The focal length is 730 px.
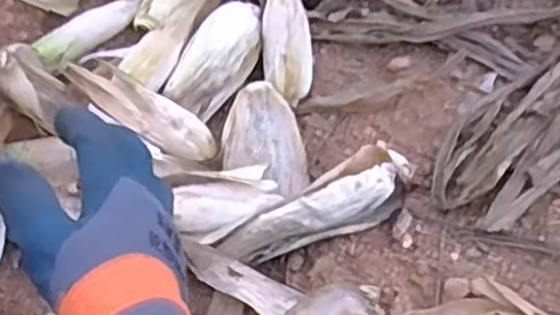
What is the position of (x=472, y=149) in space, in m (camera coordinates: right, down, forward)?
(0.201, -0.008, 0.795)

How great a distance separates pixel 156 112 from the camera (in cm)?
80.8

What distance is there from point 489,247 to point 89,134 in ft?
1.710

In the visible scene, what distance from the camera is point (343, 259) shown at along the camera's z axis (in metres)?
0.794

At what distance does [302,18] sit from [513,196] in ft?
1.062

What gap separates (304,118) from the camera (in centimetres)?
89.0

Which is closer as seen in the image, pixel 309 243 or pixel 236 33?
pixel 309 243

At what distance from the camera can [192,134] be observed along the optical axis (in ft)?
2.694

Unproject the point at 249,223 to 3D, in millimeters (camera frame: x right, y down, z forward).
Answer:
(-34, 71, 793)

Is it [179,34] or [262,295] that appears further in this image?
[179,34]

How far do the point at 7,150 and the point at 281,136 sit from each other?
31.6 cm

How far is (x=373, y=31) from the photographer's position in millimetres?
920

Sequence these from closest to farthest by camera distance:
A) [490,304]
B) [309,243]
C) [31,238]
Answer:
1. [31,238]
2. [490,304]
3. [309,243]

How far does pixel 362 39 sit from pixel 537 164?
0.881ft

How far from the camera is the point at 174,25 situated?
34.58 inches

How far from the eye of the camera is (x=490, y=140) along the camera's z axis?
2.606ft

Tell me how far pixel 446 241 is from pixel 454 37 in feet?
0.849

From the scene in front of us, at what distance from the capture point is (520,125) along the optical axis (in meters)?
0.795

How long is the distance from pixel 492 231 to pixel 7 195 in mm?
545

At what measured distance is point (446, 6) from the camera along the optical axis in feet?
2.992

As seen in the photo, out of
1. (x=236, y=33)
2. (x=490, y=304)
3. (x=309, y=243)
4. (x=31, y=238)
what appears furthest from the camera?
(x=236, y=33)

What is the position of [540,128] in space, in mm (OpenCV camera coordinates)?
(266, -30, 788)

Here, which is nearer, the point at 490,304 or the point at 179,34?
the point at 490,304
